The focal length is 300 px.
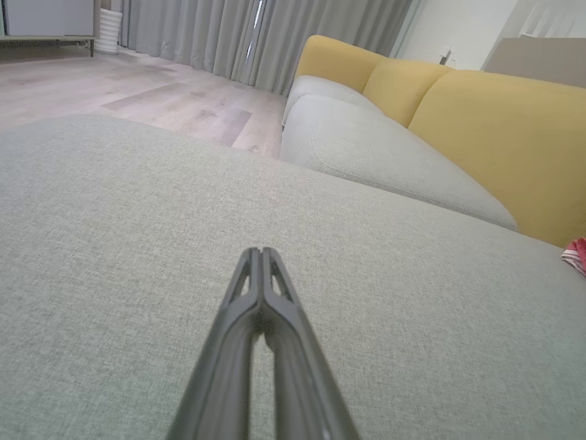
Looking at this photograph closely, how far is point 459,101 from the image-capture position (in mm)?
1280

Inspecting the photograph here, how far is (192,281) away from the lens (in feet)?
0.646

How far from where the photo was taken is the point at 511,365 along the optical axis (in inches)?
9.26

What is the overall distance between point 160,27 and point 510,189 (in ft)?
12.103

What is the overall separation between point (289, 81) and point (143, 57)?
158.8 centimetres

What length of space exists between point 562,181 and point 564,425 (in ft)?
2.426

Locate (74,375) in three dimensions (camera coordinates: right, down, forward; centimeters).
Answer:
(-10.8, 7.7, 13.1)

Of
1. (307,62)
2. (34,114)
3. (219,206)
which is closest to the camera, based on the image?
(219,206)

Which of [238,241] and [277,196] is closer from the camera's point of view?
[238,241]

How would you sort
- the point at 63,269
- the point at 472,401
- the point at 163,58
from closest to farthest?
1. the point at 63,269
2. the point at 472,401
3. the point at 163,58

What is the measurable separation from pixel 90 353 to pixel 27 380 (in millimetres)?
29

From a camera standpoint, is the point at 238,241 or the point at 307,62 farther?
the point at 307,62

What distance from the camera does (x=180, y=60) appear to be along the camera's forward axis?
10.918 feet

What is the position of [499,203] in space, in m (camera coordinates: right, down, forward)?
(0.530, -0.041, 0.821)

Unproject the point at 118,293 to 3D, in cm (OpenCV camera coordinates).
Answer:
(-10.8, 4.5, 17.2)

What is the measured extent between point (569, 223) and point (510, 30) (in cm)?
141.4

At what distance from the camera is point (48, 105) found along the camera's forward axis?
4.181 ft

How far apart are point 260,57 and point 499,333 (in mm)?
3669

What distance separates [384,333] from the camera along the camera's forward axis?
0.218 meters

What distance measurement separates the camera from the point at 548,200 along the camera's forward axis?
0.768m

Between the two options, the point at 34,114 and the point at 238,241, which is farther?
the point at 34,114

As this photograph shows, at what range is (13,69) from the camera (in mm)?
1525

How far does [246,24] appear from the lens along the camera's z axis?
319.3cm
